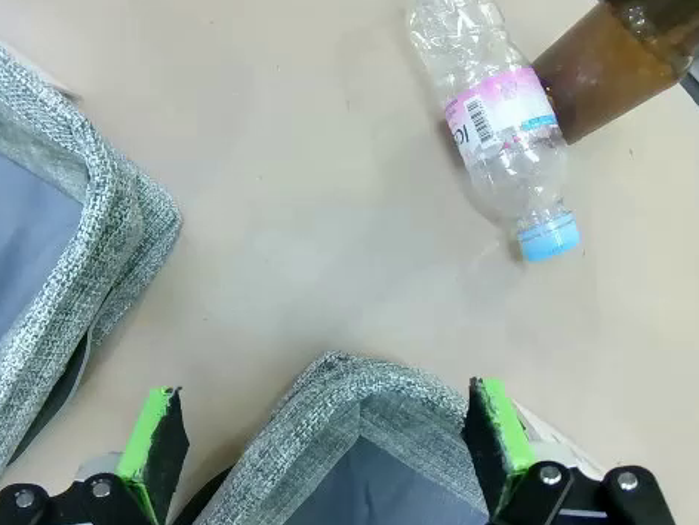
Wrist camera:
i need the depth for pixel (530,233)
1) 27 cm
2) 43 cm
1)

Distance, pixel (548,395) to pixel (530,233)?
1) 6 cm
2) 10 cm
2)

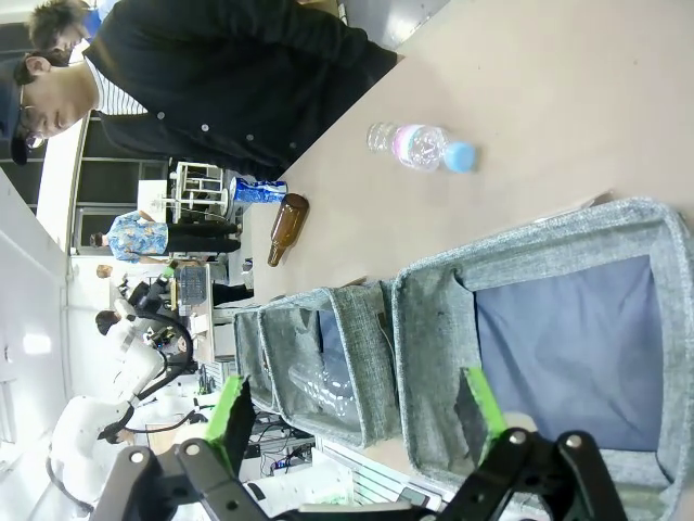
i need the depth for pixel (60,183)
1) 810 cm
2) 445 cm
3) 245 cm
2)

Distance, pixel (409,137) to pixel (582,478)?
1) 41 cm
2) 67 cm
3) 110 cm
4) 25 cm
1)

